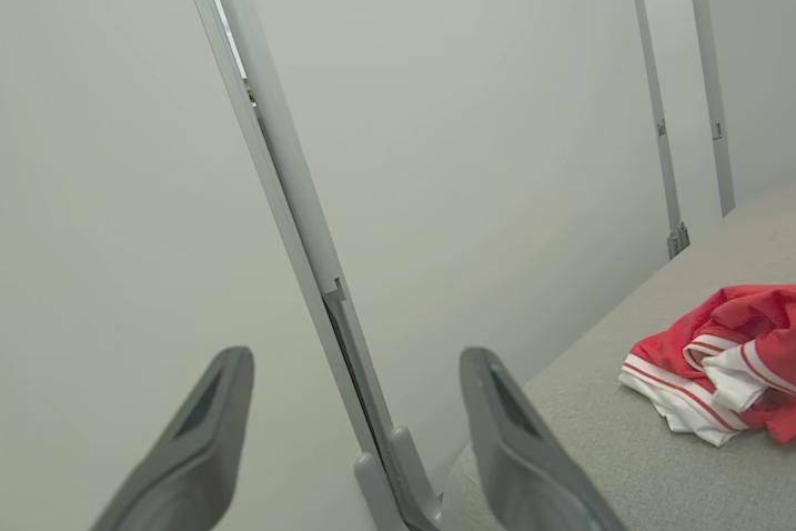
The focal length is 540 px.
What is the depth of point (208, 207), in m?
0.651
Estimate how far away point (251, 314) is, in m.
0.695
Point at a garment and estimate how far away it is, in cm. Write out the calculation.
Pixel: (785, 353)
Edge pixels: (783, 285), (791, 438)
Size in the image = sqrt((791 - 783)^2 + (438 - 285)^2) = 153 px
True size: about 11.1 cm
Depth = focal length * true size / size in the image = 540 * 11.1 / 153 = 39.2 cm
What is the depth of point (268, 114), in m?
0.699
